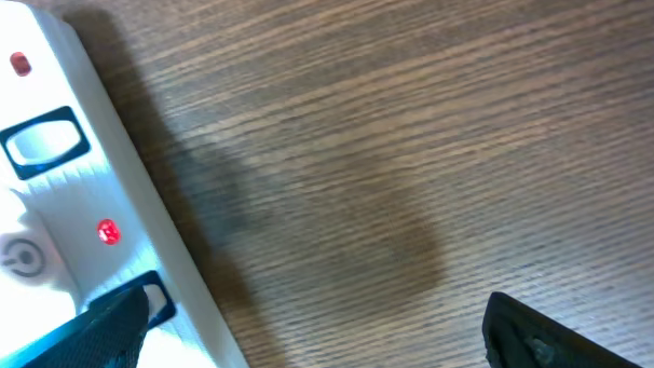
I need to know which is nearer the camera, the surface at x=427, y=202 or the surface at x=36, y=313.
the surface at x=36, y=313
Depth to the surface at x=64, y=41, please. (in millimetres)
roughly 107 mm
What distance is the surface at x=475, y=338 from the camera at, in millimetres?
roughly 116 mm
does the camera sit more than 56 mm from the surface at x=314, y=131
(yes/no)
yes
Check whether the distance from the camera to the surface at x=328, y=291 is below 60 mm. (yes/no)
no
So is the surface at x=65, y=99 further from the camera than 50 mm, would you say? (yes/no)
yes
